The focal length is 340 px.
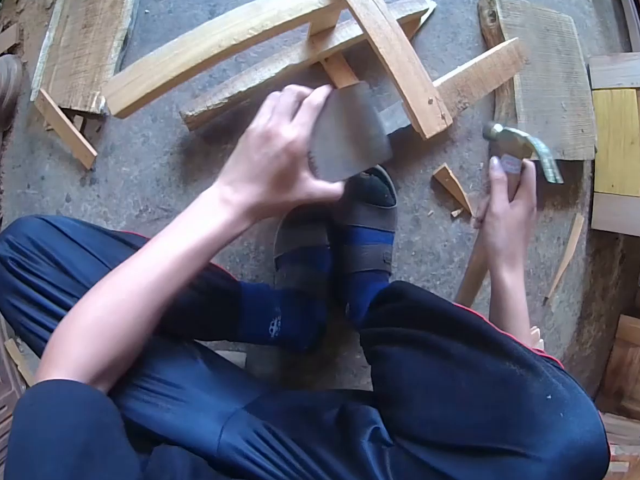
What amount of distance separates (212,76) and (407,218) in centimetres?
42.1

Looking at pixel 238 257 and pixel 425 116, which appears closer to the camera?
pixel 425 116

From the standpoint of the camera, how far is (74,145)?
46.9 cm

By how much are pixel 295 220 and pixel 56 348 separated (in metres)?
0.403

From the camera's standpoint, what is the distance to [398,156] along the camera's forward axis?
22.23 inches

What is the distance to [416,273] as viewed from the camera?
60.9 cm

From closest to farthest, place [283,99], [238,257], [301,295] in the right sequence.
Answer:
[283,99], [301,295], [238,257]

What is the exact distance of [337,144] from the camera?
349 millimetres

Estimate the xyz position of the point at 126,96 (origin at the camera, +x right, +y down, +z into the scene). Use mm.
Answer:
(-192, -139, 269)

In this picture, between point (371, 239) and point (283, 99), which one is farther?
point (371, 239)

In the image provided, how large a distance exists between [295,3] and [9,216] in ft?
2.270

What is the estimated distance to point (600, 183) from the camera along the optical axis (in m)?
0.611

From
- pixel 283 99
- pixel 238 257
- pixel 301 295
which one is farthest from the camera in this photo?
pixel 238 257

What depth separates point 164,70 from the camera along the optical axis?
10.73 inches

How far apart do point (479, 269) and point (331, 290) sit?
8.96 inches

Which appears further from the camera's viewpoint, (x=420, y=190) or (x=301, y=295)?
(x=420, y=190)

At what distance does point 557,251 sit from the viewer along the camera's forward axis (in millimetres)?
654

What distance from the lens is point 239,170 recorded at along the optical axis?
305 mm

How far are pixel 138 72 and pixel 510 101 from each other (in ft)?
2.011

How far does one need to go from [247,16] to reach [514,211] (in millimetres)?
359

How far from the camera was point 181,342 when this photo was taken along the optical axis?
380 mm

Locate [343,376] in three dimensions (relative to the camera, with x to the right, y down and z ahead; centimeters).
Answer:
(4.6, 26.2, 60.3)

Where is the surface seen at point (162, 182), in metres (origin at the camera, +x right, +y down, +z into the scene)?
(-0.268, -0.095, 0.519)
